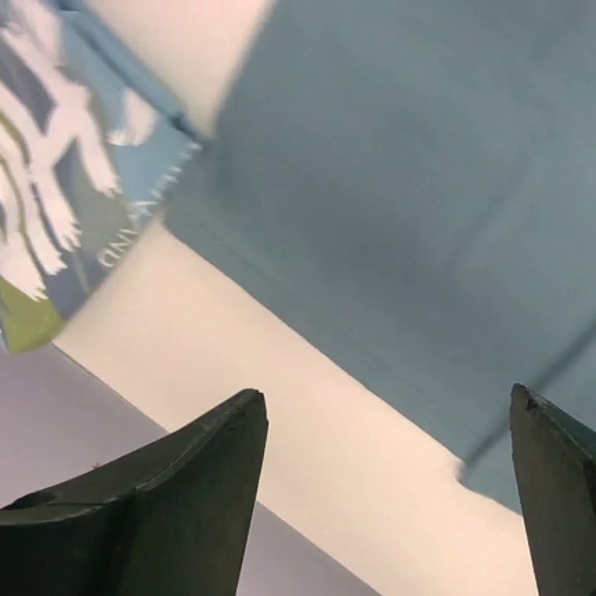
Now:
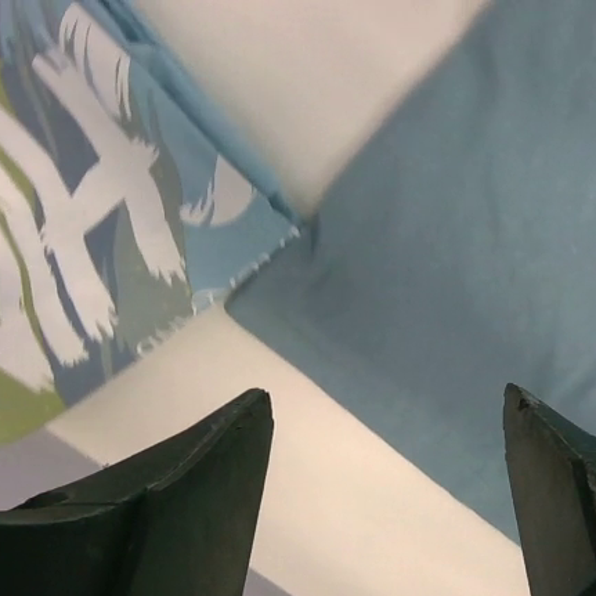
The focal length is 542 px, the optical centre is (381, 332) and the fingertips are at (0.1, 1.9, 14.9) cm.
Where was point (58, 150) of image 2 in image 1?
[30, 101]
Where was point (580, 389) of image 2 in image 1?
[446, 266]
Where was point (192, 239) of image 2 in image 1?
[121, 159]
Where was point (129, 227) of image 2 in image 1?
[81, 155]
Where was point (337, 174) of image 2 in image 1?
[221, 95]
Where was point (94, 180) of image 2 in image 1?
[56, 122]
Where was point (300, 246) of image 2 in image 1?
[205, 160]
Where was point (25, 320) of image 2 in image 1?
[22, 240]
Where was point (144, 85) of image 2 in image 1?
[73, 40]
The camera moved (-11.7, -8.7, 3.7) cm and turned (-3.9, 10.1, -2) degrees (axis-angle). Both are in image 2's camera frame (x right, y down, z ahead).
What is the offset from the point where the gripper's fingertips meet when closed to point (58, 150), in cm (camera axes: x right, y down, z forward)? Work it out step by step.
In image 1: (30, 101)
Lens distortion: small
Corrected for the turn = (30, 101) rotated by (3.9, -10.1, 2) degrees = (-131, 0)
Parallax in x = -131 - 58 = -189 px
Pixels from centre = -131 - 381 = -512 px
Depth = (focal length * move right - pixels from centre * move ahead) / parallax = (542 * (-11.7) - (-512) * 3.7) / (-189) = (-6341.4 - (-1894.4)) / (-189) = -4447 / (-189) = 23.5 cm
Right of the camera: about -14.2 cm
Down from the camera: about -8.0 cm
Offset = (right, down, depth) - fingertips = (-14.2, -8.0, 23.5) - (0.1, 1.9, 14.9) = (-14.3, -9.9, 8.6) cm
Between the fingers? no
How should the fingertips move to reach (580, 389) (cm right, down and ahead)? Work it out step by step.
In image 1: (446, 266)
Lens distortion: small
Corrected for the turn = (446, 266) rotated by (3.9, -10.1, 2) degrees = (353, 229)
Parallax in x = 353 - 580 = -227 px
Pixels from centre = 353 - 381 = -28 px
Depth = (focal length * move right - pixels from centre * move ahead) / parallax = (542 * (-11.7) - (-28) * 3.7) / (-227) = (-6341.4 - (-103.6)) / (-227) = -6237.8 / (-227) = 27.5 cm
Right of the camera = (x - centre x) * depth / focal length = (580 - 381) * 27.5 / 542 = 10.1 cm
Down from the camera = (y - centre y) * depth / focal length = (389 - 332) * 27.5 / 542 = 2.9 cm
Offset = (right, down, depth) - fingertips = (10.1, 2.9, 27.5) - (0.1, 1.9, 14.9) = (10.0, 1.0, 12.6) cm
Between the fingers? no
